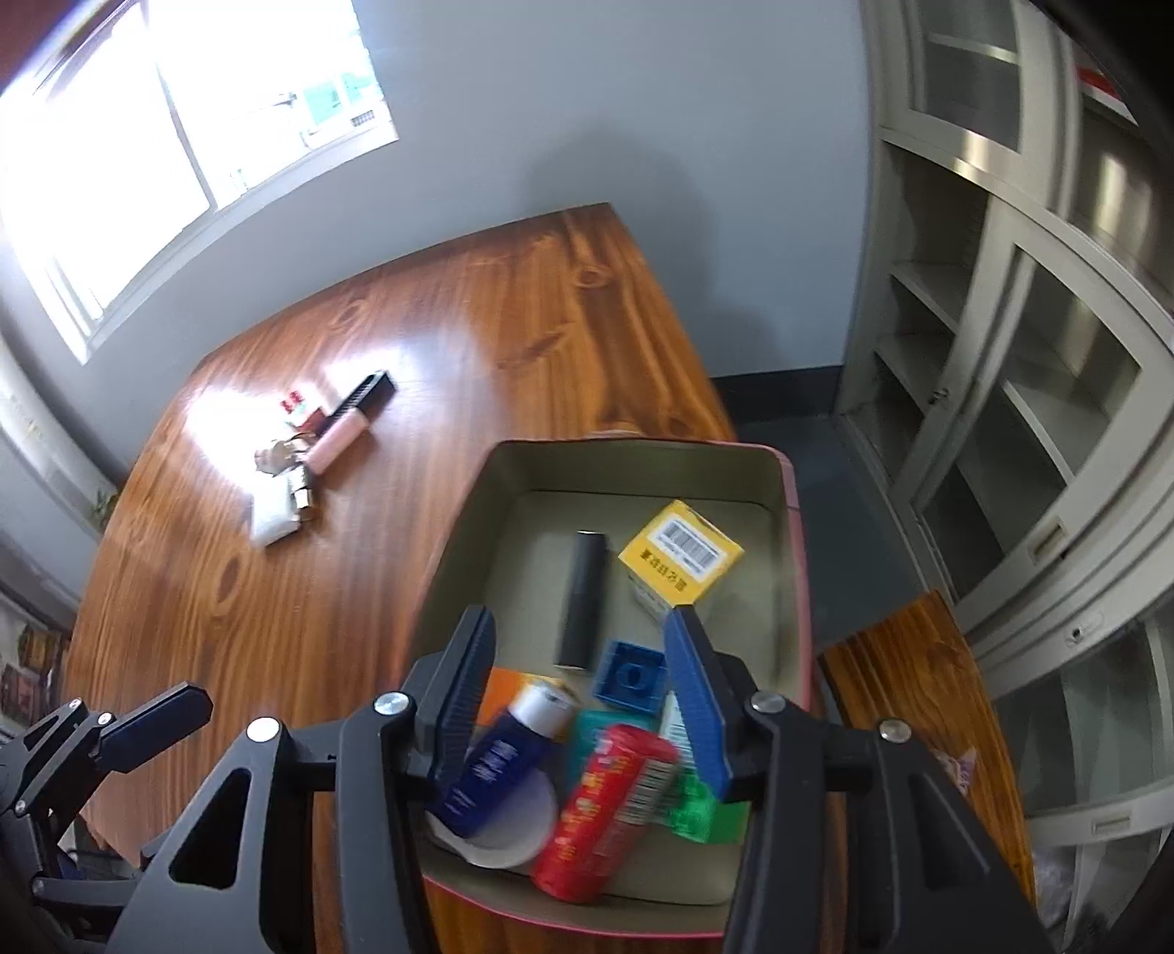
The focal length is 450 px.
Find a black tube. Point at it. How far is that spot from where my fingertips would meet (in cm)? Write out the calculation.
Where the fingertips would meet: at (582, 626), depth: about 12.9 cm
Black tube: at (584, 599), depth: about 24.4 cm
Ahead = object depth - fingertip depth = 24.4 - 12.9 = 11.5 cm
Right of the fingertips: about 0.2 cm
Down from the fingertips: about 1.7 cm
Straight-line distance = sqrt(ahead^2 + right^2 + down^2) = sqrt(11.5^2 + 0.2^2 + 1.7^2) = 11.6 cm
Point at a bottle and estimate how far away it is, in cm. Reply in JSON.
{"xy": [500, 764], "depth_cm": 16.9}
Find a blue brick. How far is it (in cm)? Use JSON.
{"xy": [632, 676], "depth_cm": 21.2}
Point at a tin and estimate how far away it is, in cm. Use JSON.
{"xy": [797, 529], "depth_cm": 20.1}
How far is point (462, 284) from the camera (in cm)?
55.4
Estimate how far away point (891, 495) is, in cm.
98.1
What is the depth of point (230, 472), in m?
0.431
